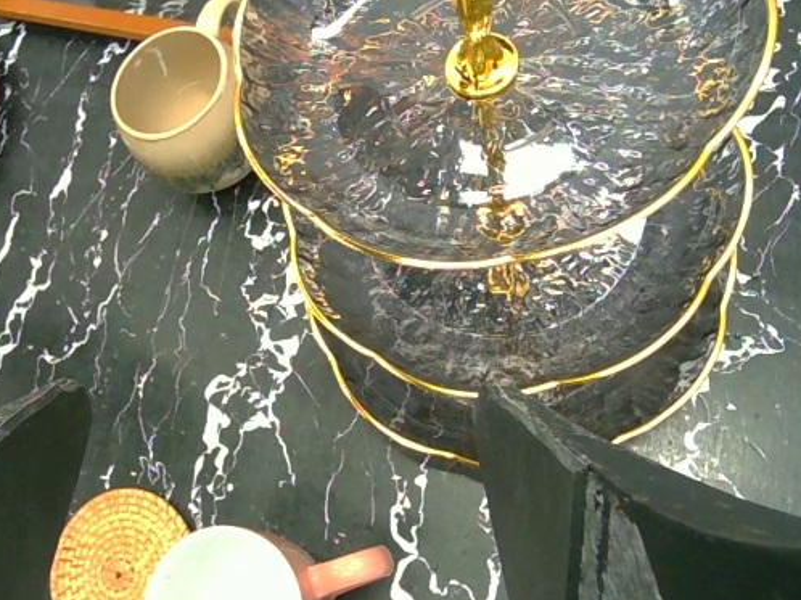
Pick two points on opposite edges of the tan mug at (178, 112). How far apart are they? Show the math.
Real size ≈ 10.5 cm
Edges: (173, 29), (184, 188)
Size in pixels = √((184 − 173)² + (188 − 29)²) = 159 px
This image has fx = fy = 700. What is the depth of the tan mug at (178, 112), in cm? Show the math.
Depth = focal length × real size ÷ size in pixels = 700 × 10.5 ÷ 159 = 46.2 cm
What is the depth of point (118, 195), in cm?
54.5
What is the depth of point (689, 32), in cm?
19.5
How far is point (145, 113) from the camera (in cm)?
47.7
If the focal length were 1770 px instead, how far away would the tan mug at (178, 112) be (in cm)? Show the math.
Depth = focal length × real size ÷ size in pixels = 1770 × 10.5 ÷ 159 = 116.9 cm
